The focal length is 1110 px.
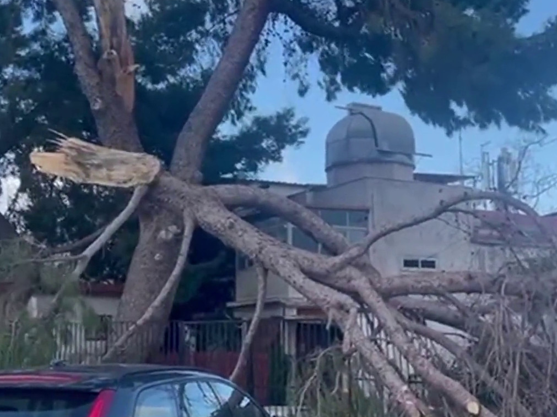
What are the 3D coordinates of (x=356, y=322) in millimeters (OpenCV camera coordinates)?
(788, 1145, 11130)

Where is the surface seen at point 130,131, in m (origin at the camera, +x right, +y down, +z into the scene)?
(-2.02, -1.06, 15.16)

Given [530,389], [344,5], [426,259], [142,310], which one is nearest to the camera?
[530,389]

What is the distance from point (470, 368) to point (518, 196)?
2.27 metres

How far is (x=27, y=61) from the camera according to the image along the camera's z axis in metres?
19.6

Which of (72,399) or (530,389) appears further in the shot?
(530,389)

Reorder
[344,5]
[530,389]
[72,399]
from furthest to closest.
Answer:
[344,5] > [530,389] > [72,399]

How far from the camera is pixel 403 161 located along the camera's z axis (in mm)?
28842

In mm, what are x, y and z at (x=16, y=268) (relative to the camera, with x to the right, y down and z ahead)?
(-2995, 689, 12727)

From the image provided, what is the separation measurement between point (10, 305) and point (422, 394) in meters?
4.88

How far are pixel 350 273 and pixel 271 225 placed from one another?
52.0 ft

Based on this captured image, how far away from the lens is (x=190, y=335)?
13.9 metres

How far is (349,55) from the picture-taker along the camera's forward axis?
17.5 metres

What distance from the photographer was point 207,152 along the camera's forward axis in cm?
2048

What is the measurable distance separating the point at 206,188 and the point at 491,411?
18.9ft

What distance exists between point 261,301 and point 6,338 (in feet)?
10.5

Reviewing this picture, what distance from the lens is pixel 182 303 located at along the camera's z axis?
75.8 ft

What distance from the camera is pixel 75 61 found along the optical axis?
15419mm

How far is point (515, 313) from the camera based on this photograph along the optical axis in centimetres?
1074

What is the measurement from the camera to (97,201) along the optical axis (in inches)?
797

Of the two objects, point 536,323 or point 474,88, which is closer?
point 536,323

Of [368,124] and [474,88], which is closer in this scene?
[474,88]

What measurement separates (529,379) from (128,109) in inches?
285
